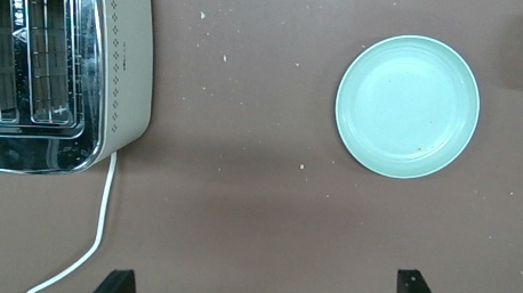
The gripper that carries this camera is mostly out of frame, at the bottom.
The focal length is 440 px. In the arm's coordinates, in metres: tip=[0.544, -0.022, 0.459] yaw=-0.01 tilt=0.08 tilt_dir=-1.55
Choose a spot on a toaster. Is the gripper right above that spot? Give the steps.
Toaster: pixel (47, 16)
Where the gripper would land: (288, 100)
Gap right in the image ≈ -0.238 m
Gap up in the image ≈ 0.114 m
Image right, in the arm's axes = (cos(yaw), sin(yaw)) = (cos(-0.01), sin(-0.01)) = (1.000, -0.010)
Image up, in the arm's axes = (-sin(yaw), cos(yaw)) = (0.010, 1.000)
Move = gap right · image right + gap up · image up = -0.238 · (1.000, -0.010) + 0.114 · (0.010, 1.000) = (-0.237, 0.116) m
Goal = tip + move = (0.544, -0.022) + (-0.237, 0.116) = (0.307, 0.094) m
Distance to move = √((-0.237)² + 0.116²) = 0.264 m
Lined up (within 0.02 m)? 0.264 ≥ 0.02, so no
